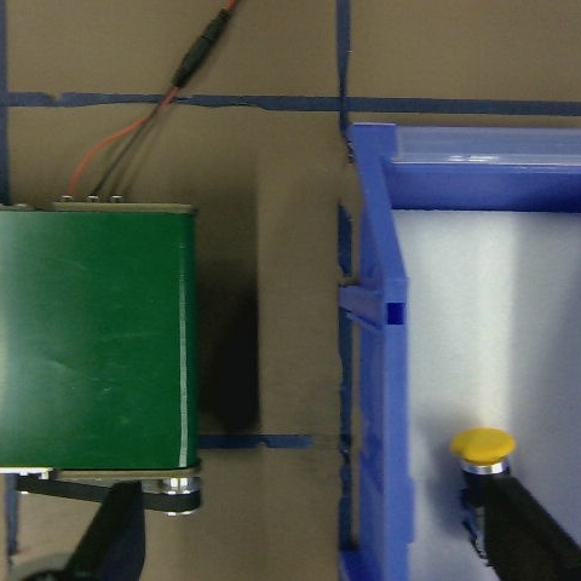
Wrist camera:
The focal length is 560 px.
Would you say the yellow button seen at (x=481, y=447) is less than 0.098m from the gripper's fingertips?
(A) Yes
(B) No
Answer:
B
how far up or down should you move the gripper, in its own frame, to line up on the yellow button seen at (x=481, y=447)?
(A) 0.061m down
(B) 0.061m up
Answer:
A
